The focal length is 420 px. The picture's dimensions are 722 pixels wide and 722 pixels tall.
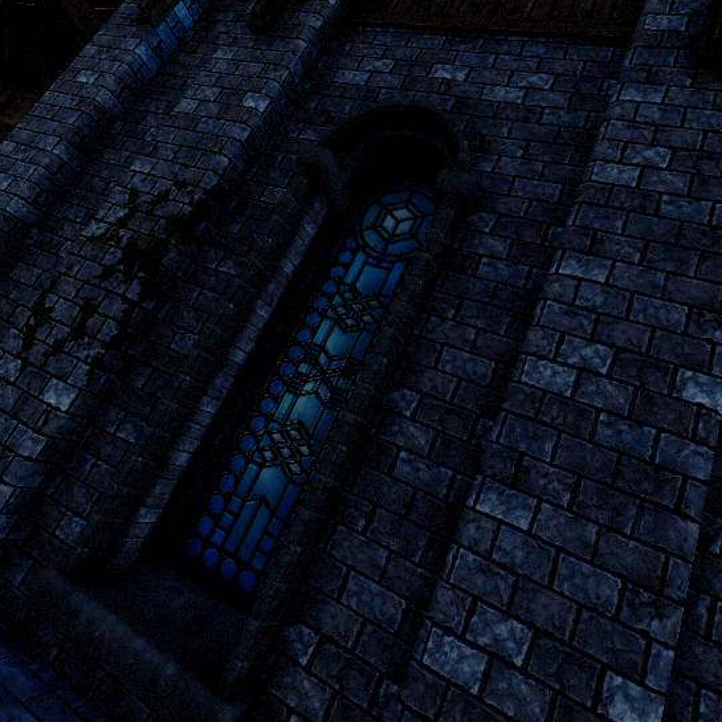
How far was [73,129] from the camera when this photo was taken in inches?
176

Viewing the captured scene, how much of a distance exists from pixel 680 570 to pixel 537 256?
1992mm

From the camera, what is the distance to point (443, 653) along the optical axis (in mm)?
2049

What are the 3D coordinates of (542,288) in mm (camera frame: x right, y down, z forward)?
(1252, -503, 2828)

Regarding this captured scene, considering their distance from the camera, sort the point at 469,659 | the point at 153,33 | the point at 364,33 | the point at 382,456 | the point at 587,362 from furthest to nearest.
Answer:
the point at 153,33, the point at 364,33, the point at 382,456, the point at 587,362, the point at 469,659

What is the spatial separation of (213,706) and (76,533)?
1623 mm

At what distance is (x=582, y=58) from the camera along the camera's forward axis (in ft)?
11.2

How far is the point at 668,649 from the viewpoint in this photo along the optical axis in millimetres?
1839

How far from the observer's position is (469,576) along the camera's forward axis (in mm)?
2124

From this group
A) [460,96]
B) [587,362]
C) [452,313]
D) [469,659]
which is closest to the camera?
[469,659]

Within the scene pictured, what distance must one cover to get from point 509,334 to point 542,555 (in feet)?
4.39

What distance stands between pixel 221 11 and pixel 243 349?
4586mm

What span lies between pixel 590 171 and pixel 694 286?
3.36 ft

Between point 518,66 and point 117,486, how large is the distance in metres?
4.57

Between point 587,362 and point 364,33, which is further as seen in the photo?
point 364,33

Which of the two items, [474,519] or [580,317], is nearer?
[474,519]

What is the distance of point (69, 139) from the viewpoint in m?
4.47

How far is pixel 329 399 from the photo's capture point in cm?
345

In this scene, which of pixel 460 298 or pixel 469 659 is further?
pixel 460 298

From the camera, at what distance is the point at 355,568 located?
2.55 metres

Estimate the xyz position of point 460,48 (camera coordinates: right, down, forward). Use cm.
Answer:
(94, -295, 384)

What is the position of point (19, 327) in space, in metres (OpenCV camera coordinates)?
(-2.75, -0.28, 3.58)

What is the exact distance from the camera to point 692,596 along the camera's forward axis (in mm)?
2083
